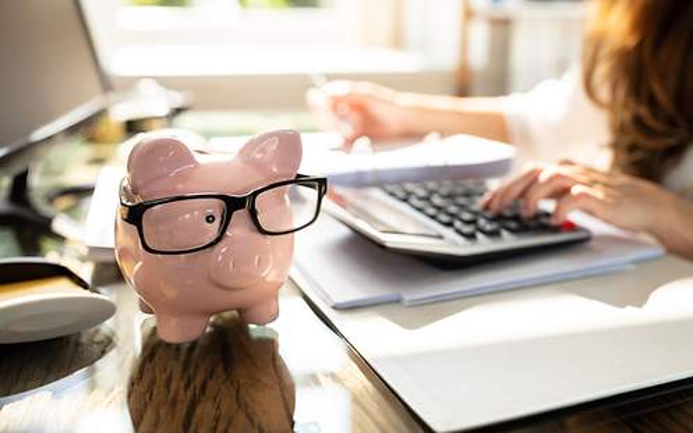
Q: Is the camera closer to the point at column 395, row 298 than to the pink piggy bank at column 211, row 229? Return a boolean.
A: false
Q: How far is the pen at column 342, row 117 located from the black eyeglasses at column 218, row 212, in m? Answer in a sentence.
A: distance from the pen at column 342, row 117 to the black eyeglasses at column 218, row 212 is roughly 0.612 m
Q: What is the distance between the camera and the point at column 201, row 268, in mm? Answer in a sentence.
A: The z-distance from the camera to the point at column 201, row 268 is 602 mm.
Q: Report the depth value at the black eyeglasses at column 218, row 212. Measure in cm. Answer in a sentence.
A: From the viewpoint of this photo, the black eyeglasses at column 218, row 212 is 59.6 cm away.
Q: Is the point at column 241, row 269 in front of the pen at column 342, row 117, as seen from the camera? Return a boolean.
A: true
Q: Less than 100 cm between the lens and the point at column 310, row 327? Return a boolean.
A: true
